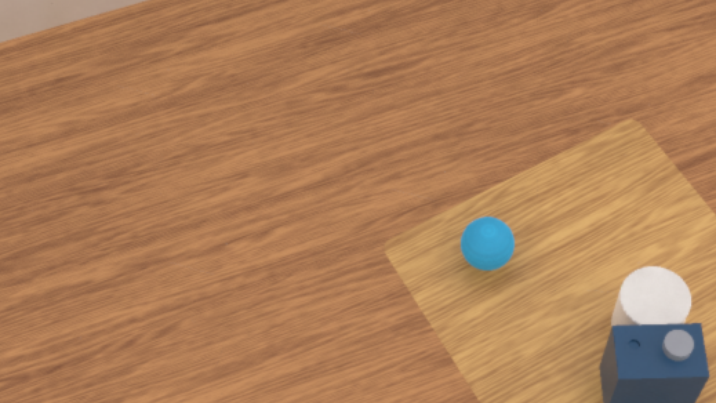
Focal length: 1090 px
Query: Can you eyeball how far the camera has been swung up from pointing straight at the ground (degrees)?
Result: 32
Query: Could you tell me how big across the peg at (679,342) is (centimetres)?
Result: 2
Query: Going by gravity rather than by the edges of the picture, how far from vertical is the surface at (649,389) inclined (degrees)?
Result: 0
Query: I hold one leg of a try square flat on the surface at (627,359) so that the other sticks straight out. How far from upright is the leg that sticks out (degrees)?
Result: 0
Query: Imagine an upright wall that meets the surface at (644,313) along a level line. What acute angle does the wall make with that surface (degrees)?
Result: 90
